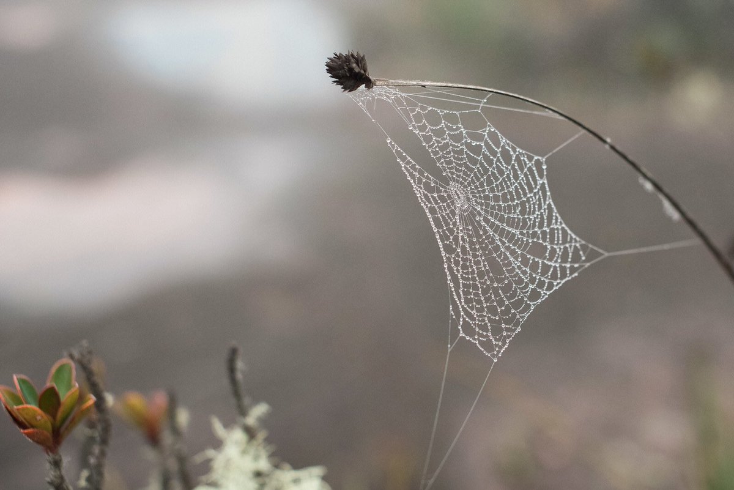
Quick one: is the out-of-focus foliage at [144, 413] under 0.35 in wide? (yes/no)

no

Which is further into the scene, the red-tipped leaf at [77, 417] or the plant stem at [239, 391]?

The plant stem is farther.

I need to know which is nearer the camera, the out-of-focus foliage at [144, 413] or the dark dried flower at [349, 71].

The dark dried flower sits closer.

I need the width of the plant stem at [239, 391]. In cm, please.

Roughly 0.4 cm.

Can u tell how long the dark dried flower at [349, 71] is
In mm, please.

About 15 mm, I think.

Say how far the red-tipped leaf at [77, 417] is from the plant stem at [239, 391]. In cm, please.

Looks like 6.4 cm.

